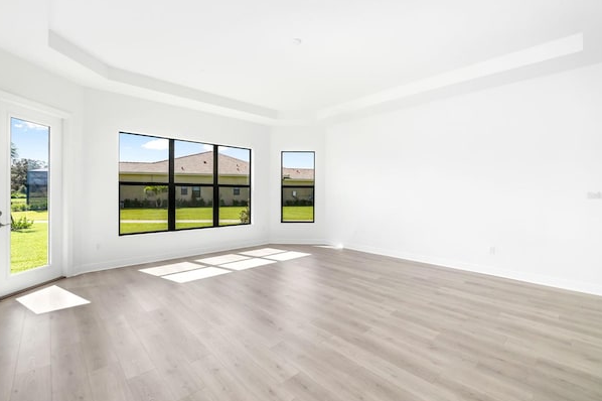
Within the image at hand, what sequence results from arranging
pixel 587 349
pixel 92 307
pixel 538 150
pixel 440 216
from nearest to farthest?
pixel 587 349 → pixel 92 307 → pixel 538 150 → pixel 440 216

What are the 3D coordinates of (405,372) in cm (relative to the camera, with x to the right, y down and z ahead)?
(74, 122, 207)

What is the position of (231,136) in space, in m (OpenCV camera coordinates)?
(-1.56, -1.43, 6.36)

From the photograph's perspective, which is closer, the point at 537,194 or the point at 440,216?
the point at 537,194

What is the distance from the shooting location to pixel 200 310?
10.2 feet

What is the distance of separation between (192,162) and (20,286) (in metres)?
3.49

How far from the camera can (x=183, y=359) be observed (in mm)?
2214

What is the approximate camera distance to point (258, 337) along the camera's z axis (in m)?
2.58

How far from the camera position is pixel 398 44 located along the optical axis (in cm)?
354

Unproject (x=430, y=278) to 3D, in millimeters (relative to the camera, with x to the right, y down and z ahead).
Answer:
(1947, 1171, 4338)

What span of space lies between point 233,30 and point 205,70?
49.0 inches

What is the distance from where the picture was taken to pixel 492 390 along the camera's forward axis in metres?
1.89

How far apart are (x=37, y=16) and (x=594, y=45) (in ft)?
19.7

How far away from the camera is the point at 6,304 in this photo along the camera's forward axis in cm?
325

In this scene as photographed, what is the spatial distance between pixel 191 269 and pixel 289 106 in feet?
12.5

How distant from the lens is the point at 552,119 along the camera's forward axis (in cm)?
397

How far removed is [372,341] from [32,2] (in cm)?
431

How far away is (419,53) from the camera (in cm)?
376

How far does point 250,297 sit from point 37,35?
3.72m

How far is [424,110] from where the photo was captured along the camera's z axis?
5.27 m

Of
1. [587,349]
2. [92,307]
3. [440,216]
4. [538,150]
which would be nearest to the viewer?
[587,349]

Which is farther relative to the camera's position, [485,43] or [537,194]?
[537,194]

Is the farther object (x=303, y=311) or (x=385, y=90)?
(x=385, y=90)
